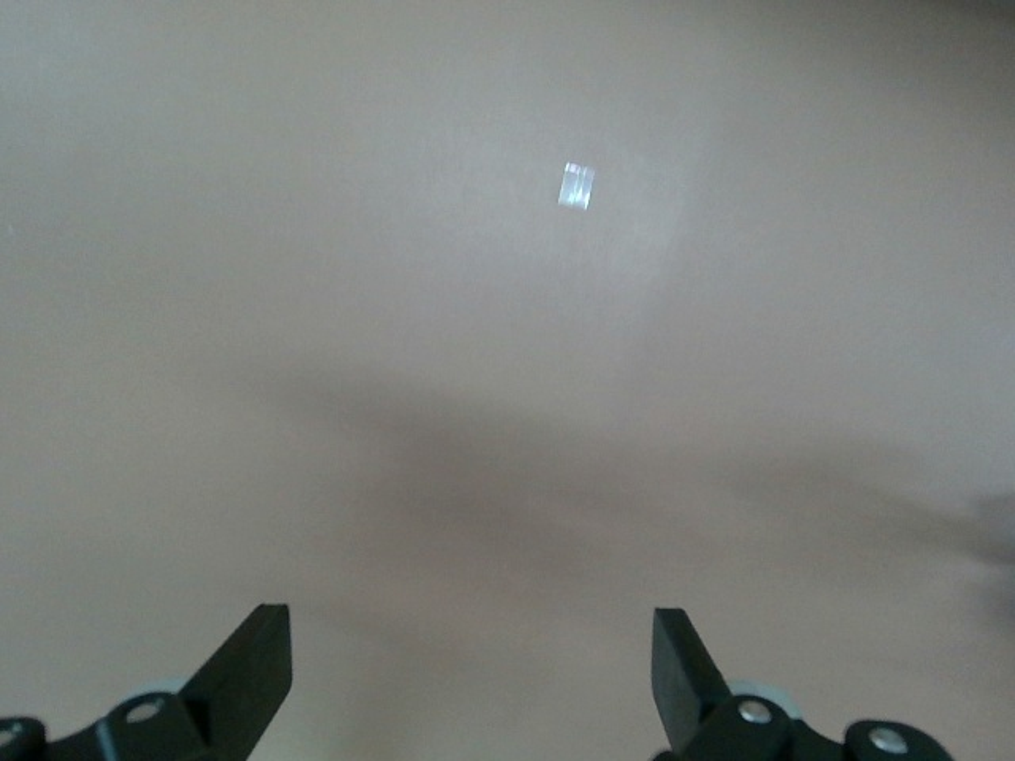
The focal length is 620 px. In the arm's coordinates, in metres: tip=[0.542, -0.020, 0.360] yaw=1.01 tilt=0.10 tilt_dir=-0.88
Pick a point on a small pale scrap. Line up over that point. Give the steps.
Small pale scrap: pixel (576, 189)
Going straight down, the gripper lands at: (514, 381)
Error right in the picture ≈ 0.053 m
Error up in the picture ≈ 0.157 m
Picture right, in the arm's axes = (cos(yaw), sin(yaw)) = (cos(1.01), sin(1.01)) = (0.532, 0.847)
Picture up, in the arm's axes = (-sin(yaw), cos(yaw)) = (-0.847, 0.532)
Move = error right × picture right + error up × picture up = 0.053 × (0.532, 0.847) + 0.157 × (-0.847, 0.532) = (-0.105, 0.128) m
New position = tip + move = (0.542, -0.020) + (-0.105, 0.128) = (0.437, 0.108) m
Distance to move = √((-0.105)² + 0.128²) = 0.166 m
Already lined up (within 0.02 m)? 0.166 ≥ 0.02, so no
